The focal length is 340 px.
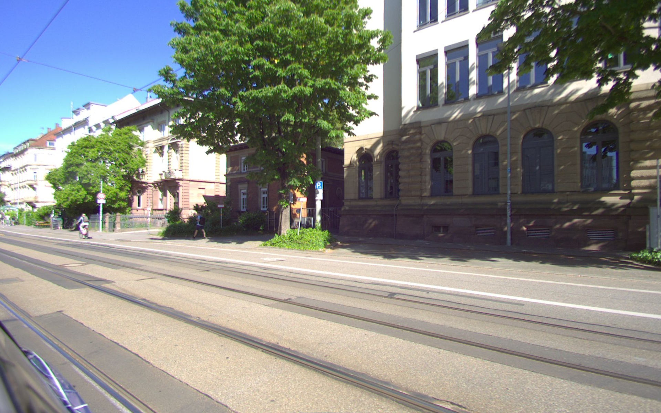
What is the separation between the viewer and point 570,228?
14626 millimetres

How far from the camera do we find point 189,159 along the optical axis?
35039 millimetres

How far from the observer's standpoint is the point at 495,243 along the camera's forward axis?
1636 cm

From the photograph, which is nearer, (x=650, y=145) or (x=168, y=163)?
(x=650, y=145)

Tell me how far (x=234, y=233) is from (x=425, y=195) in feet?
43.1

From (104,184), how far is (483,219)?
32.3 metres

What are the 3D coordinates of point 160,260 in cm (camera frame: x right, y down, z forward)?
(-572, 184, 1189)

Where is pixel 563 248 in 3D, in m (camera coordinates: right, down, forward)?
(9.94, 1.76, 14.35)

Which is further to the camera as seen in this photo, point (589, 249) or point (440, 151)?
point (440, 151)

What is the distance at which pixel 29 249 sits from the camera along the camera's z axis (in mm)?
15495

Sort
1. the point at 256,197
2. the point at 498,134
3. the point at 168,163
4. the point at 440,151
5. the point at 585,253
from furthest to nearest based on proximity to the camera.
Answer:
the point at 168,163, the point at 256,197, the point at 440,151, the point at 498,134, the point at 585,253

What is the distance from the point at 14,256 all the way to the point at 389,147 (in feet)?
59.9

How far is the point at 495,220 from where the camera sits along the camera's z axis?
53.9 feet

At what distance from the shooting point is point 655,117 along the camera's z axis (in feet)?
43.1

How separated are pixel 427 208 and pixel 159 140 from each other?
103ft

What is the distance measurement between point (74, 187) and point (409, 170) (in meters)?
31.2

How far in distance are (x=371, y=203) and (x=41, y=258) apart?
640 inches

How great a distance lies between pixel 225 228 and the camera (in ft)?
78.5

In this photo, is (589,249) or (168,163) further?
(168,163)

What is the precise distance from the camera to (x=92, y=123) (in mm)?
51092

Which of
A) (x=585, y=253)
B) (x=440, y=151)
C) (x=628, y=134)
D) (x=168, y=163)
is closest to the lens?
(x=585, y=253)

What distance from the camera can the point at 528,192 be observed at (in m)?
15.7

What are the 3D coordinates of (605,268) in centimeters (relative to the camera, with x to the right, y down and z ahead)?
(799, 177, 980)
